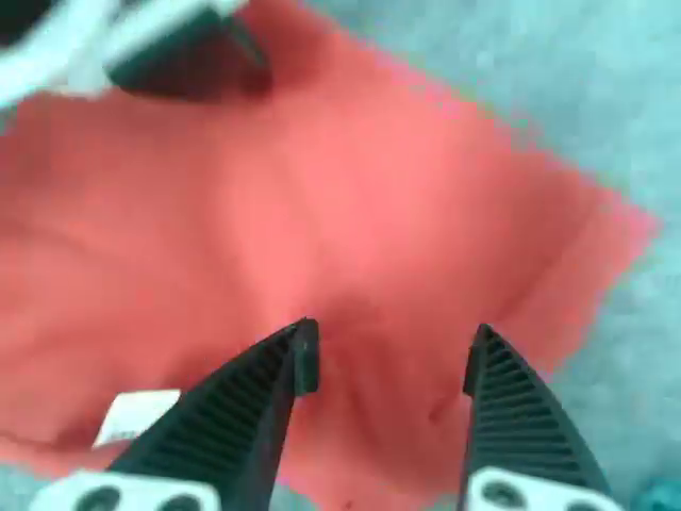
[request] Tell me the distance from the viewpoint to the point at (384,264). Give it in mm. Tell me briefly.
[reply] Measured from the camera, the point at (384,264) is 166 millimetres away.
[request] Tell me the distance from the viewpoint to the point at (653,182). Give it in mm. Tell me briefly.
[reply] Measured from the camera, the point at (653,182) is 186 millimetres away.
[request] Tell me the distance from the viewpoint to the point at (375,369). Give it in mm. Tell me briefly.
[reply] Measured from the camera, the point at (375,369) is 167 millimetres away.
